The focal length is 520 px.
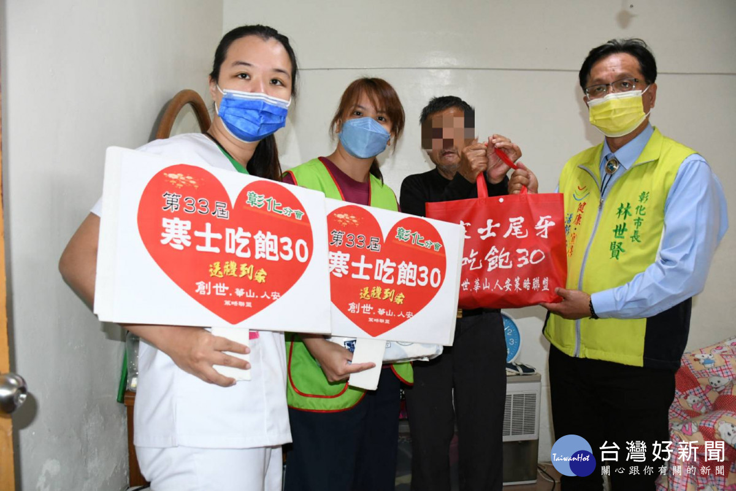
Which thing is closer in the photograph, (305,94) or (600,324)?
(600,324)

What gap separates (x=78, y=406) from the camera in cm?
152

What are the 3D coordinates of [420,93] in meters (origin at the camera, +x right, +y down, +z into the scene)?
(0.33, -0.96, 3.28)

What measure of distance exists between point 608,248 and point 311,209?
110 cm

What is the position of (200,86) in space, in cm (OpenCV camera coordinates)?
(-88, -83, 271)

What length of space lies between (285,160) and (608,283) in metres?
2.16

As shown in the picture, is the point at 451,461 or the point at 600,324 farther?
the point at 451,461

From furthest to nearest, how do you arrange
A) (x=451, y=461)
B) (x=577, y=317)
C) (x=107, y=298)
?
(x=451, y=461) → (x=577, y=317) → (x=107, y=298)

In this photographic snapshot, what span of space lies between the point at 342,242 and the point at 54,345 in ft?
2.70

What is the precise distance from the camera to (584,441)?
6.03 ft

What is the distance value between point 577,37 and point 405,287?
2.71m

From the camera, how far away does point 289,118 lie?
3.20 meters

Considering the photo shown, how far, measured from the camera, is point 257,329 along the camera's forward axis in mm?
1053

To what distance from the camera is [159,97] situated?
2129 millimetres

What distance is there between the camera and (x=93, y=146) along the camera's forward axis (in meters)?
1.54

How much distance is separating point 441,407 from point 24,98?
1555mm

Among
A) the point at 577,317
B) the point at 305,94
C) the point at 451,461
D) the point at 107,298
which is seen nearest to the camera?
the point at 107,298

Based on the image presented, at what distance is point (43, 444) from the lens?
4.32 feet

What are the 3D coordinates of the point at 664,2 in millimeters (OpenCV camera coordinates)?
(1882, -1543, 3303)

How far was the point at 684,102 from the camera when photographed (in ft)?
10.9

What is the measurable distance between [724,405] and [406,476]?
4.92 ft

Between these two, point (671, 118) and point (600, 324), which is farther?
point (671, 118)

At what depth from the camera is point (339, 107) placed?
1.77 metres
